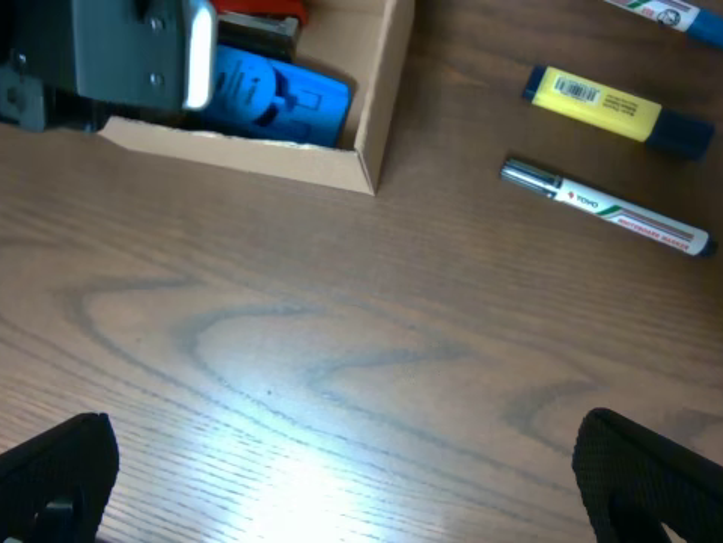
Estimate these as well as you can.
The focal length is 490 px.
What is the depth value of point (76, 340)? approximately 355 mm
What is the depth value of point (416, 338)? approximately 333 mm
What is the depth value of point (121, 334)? approximately 352 mm
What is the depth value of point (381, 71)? approximately 263 mm
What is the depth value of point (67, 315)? approximately 357 mm
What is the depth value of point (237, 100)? approximately 324 mm
